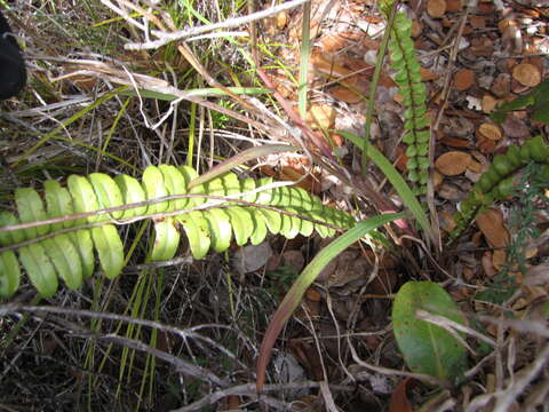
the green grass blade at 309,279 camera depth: 70.1 cm
